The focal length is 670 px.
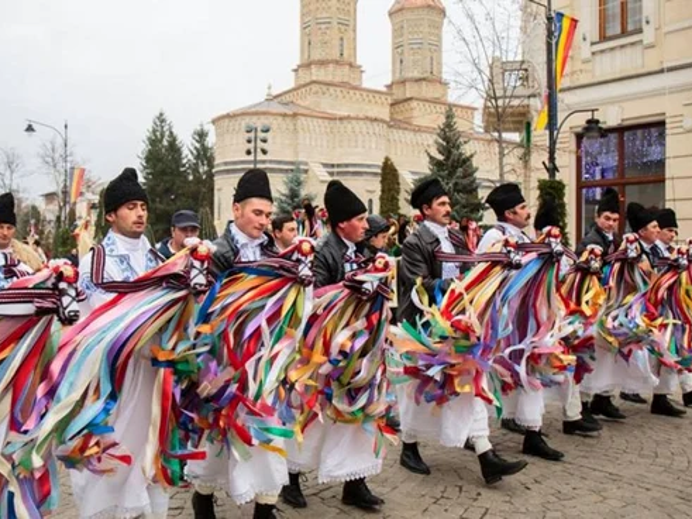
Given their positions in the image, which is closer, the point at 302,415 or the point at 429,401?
the point at 302,415

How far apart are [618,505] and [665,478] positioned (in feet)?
2.73

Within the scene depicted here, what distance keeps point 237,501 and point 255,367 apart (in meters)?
0.79

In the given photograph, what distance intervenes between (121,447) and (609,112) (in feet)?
47.0

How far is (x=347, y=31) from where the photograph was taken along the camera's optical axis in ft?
205

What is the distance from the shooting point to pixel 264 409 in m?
4.00

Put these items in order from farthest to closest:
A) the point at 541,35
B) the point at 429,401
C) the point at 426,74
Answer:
the point at 426,74 → the point at 541,35 → the point at 429,401

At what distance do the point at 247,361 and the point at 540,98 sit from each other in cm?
1496

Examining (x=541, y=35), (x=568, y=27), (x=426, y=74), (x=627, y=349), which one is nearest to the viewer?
(x=627, y=349)

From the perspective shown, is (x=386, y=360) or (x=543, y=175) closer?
(x=386, y=360)

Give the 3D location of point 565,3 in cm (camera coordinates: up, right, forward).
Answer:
(600, 514, 1614)

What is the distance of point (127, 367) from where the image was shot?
3.65m

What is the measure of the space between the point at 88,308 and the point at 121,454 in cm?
105

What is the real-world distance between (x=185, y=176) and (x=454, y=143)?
43849 millimetres

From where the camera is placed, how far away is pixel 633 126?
15243 mm

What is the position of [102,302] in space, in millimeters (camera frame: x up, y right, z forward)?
(-265, -1502, 4076)

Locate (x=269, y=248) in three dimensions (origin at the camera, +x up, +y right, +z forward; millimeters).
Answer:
(76, -551, 4843)

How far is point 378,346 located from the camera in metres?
4.64

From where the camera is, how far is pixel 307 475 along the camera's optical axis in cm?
559

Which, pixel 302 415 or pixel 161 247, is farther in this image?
pixel 161 247

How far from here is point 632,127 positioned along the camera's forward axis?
15313mm

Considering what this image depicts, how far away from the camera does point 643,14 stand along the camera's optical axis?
14.9m

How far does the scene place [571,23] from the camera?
13273mm
